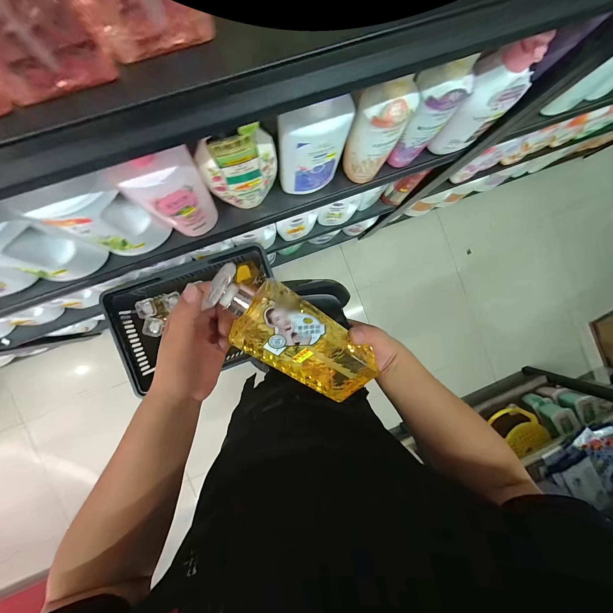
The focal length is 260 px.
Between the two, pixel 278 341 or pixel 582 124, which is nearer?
pixel 278 341

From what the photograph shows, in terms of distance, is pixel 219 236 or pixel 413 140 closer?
pixel 413 140

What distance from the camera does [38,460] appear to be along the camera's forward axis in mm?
1532

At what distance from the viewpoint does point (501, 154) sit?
897 mm

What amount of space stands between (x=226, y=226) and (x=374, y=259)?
1415 mm

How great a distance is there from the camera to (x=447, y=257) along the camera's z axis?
1.516m

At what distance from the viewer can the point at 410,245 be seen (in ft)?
5.368

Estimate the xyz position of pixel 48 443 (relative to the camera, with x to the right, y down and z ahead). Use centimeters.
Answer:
(-154.7, 82.3, 155.5)

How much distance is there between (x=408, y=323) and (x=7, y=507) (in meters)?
2.666

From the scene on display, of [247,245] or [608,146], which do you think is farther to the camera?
[608,146]

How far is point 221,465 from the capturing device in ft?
1.266

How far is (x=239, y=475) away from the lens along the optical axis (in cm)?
38.0

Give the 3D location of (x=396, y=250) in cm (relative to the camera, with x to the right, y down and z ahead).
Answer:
(59.3, -36.8, 170.0)

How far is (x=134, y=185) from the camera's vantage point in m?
0.328

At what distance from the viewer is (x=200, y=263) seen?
77.7 cm

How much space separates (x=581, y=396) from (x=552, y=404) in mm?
128

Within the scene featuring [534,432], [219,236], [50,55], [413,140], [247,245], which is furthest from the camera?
[534,432]

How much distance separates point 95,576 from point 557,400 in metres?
1.817

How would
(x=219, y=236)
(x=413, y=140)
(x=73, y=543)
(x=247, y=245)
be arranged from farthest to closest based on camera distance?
(x=247, y=245)
(x=219, y=236)
(x=413, y=140)
(x=73, y=543)

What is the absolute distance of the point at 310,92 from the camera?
0.806 feet

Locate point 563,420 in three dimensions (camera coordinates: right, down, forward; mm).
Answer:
(1156, 515, 1168)

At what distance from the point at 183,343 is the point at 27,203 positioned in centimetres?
28.0

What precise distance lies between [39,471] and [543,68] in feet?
8.713
